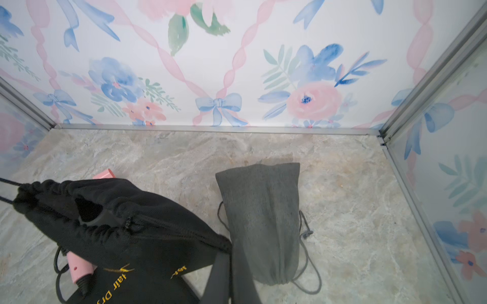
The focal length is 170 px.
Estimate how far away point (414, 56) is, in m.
0.346
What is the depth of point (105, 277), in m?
0.353
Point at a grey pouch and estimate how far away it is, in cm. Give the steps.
Position in the image: (260, 210)
Opposite edges: (228, 225), (300, 223)
Size in pixels = √((300 − 228)² + (225 − 223)²) = 72 px
Physical size ≈ 14.8 cm
Distance from the camera = focal length × physical size / size in pixels = 170 × 14.8 / 72 = 34.9 cm
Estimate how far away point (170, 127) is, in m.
0.572
